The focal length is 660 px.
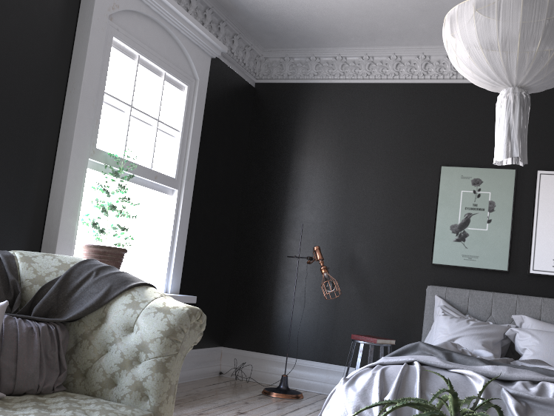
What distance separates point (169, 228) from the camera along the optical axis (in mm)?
6285

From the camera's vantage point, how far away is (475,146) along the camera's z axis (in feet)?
22.9

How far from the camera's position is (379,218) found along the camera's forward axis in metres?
7.23

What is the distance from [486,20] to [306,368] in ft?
16.3

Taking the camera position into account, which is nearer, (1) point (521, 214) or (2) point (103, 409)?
(2) point (103, 409)

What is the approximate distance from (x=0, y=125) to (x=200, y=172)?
108 inches

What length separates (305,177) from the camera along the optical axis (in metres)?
7.62

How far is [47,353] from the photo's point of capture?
10.8 ft

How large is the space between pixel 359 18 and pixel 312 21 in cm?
52

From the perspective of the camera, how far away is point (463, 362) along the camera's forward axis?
463 cm

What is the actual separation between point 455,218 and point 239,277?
2573mm

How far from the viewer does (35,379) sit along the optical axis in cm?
317

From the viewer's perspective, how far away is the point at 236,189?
776 centimetres

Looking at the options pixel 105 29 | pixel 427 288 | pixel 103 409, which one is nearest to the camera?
pixel 103 409

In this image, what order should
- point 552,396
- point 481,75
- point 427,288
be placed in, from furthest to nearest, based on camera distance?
1. point 427,288
2. point 552,396
3. point 481,75

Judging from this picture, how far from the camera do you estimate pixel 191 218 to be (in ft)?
22.3

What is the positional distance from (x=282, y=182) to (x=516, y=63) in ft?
15.5

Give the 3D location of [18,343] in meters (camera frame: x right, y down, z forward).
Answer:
(-1.24, 0.65, 3.19)

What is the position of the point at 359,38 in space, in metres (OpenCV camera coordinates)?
(0.91, -1.87, 7.26)

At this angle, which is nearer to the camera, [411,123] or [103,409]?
[103,409]

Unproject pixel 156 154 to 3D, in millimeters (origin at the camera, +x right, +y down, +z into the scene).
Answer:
(-1091, -485, 5972)

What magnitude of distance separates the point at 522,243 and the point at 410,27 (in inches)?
98.7

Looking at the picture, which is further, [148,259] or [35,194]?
[148,259]
